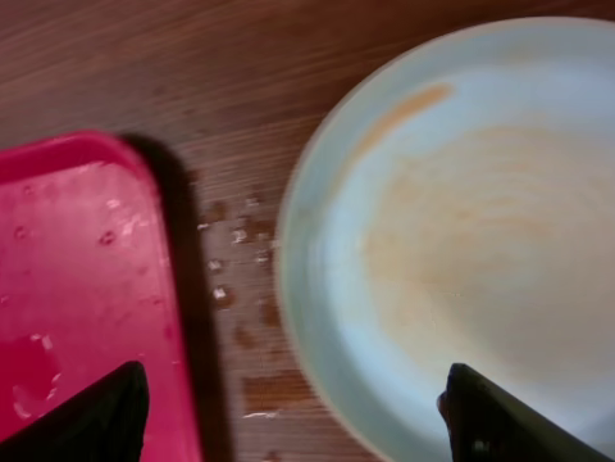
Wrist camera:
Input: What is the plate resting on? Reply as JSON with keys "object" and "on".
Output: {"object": "plate", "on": "brown wooden surface"}
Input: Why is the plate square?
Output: It isn't; it's round.
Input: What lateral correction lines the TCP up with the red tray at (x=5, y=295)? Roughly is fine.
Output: For the red tray at (x=5, y=295): 19cm left.
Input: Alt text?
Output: A smeared pale plate and a wet pinkish-red tray sit on a dark brown wooden surface with water drops.
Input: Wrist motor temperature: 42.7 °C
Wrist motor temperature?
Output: 42.7 °C
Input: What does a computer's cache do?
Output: Stores frequently used data for faster access.
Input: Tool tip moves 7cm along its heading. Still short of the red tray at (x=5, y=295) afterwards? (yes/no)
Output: Yes
